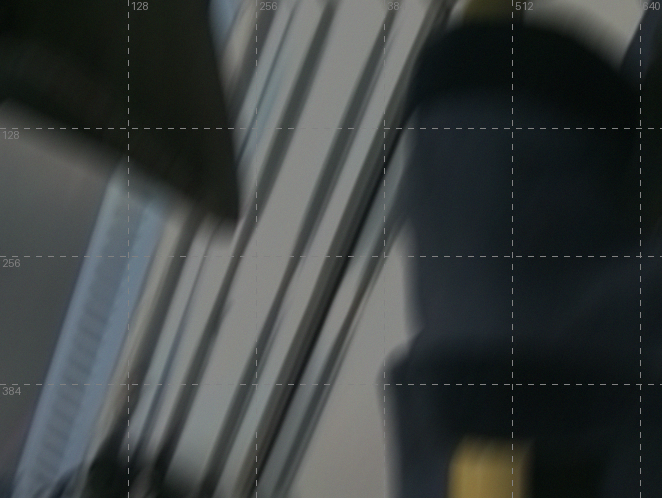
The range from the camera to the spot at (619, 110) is 5.8 inches.
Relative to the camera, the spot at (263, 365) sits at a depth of 17.7 inches.
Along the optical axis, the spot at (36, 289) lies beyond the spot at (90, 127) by 15.6 inches.
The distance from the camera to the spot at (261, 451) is 17.7 inches.
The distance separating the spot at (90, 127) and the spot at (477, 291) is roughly 2.6 inches.
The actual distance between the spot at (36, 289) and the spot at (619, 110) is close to 16.3 inches.
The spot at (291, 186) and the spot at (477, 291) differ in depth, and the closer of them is the spot at (477, 291).
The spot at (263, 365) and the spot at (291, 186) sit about 3.7 inches from each other.
